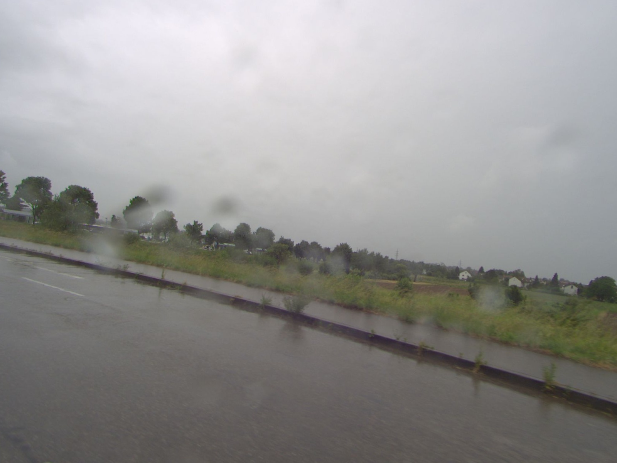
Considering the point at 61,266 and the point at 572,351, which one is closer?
the point at 572,351

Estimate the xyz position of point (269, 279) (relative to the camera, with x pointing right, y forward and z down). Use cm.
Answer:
(-144, 1417, 174)

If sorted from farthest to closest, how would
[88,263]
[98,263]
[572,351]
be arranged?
[88,263], [98,263], [572,351]

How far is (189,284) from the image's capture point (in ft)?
38.3

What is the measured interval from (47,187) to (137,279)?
8429 cm

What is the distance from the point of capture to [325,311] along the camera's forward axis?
9.67 m

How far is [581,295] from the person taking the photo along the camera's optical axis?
1223cm

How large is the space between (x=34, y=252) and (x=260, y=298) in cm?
1011

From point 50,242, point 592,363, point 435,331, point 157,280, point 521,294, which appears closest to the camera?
point 592,363

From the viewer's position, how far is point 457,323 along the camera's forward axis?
9.04 meters

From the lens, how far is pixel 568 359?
699 cm

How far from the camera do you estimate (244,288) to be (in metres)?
12.1

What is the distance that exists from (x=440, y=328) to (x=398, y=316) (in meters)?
1.20

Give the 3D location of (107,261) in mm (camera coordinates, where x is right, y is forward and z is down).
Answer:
(-7930, 15190, 1161)

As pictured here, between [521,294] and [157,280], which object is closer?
[157,280]

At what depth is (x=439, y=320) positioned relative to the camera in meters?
8.90

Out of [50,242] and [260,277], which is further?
[50,242]

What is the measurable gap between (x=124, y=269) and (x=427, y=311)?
9.47 meters

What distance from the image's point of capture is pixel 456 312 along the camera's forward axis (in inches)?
392

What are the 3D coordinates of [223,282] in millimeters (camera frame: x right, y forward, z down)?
(-2880, 12880, 1649)

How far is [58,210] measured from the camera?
56694 mm

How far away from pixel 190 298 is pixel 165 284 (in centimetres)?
142

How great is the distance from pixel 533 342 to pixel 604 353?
122 centimetres
